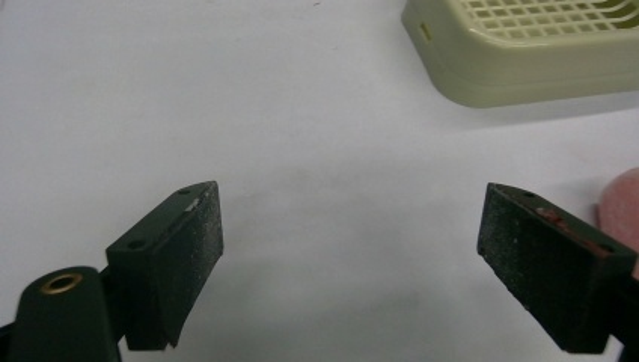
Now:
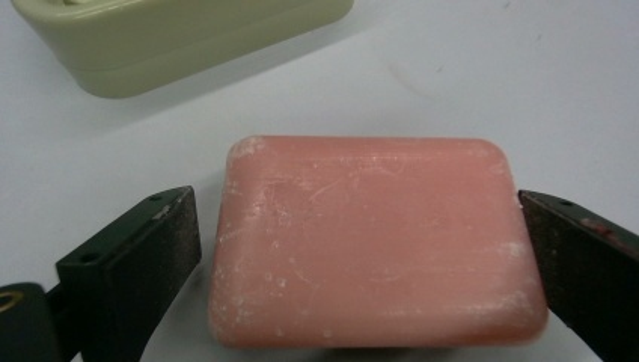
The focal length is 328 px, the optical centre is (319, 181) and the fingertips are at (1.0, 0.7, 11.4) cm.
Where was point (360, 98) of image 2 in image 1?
out of view
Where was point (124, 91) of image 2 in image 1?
[479, 103]
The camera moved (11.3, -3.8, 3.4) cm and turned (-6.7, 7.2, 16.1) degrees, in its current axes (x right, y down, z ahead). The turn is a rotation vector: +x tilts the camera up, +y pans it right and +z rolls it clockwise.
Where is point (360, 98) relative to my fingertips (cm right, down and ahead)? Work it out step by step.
In image 1: out of view, so can't triangulate
Estimated depth: about 12.7 cm
Right of the camera = (x - centre x) * depth / focal length = (360 - 319) * 12.7 / 328 = 1.6 cm
Down from the camera = (y - centre y) * depth / focal length = (98 - 181) * 12.7 / 328 = -3.2 cm
From the fingertips = (right, down, depth) - fingertips = (1.6, -3.2, 12.7) - (1.0, 0.7, 11.4) = (0.6, -3.9, 1.3) cm
Between the fingers? no
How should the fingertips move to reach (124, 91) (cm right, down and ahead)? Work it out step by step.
In image 1: (479, 103)
Lens distortion: small
Corrected for the turn = (479, 103) rotated by (6.7, -7.2, -16.1) degrees = (404, 30)
Disparity in x = 404 - 124 = 280 px
Pixels from centre = 404 - 319 = 85 px
Depth = (focal length * move right - pixels from centre * move ahead) / disparity = (328 * 11.3 - 85 * 3.4) / 280 = (3706.4 - 289) / 280 = 3417.4 / 280 = 12.2 cm
Right of the camera = (x - centre x) * depth / focal length = (124 - 319) * 12.2 / 328 = -7.3 cm
Down from the camera = (y - centre y) * depth / focal length = (91 - 181) * 12.2 / 328 = -3.3 cm
From the fingertips = (right, down, depth) - fingertips = (-7.3, -3.3, 12.2) - (1.0, 0.7, 11.4) = (-8.3, -4.0, 0.8) cm
Between the fingers? no
